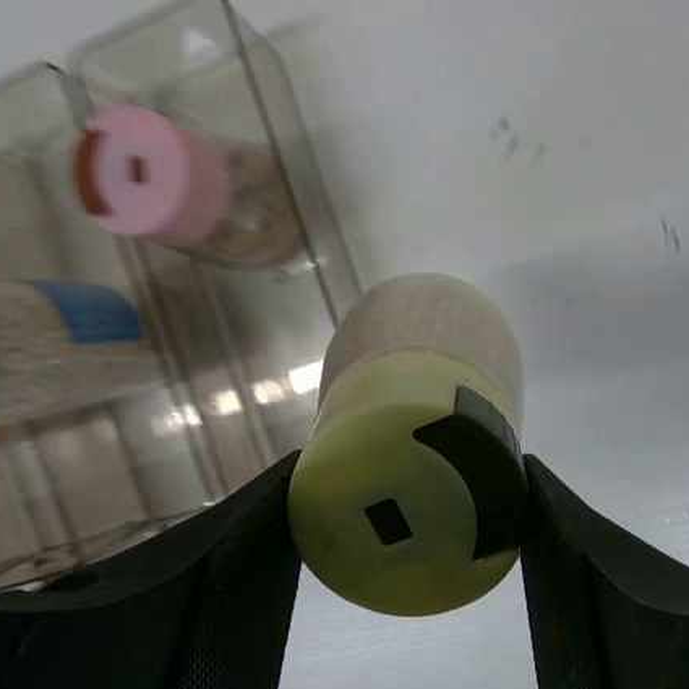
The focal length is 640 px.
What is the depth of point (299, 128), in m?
0.329
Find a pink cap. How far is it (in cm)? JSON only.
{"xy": [151, 179], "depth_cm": 22.7}
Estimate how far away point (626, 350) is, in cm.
31.7
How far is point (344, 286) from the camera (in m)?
0.333
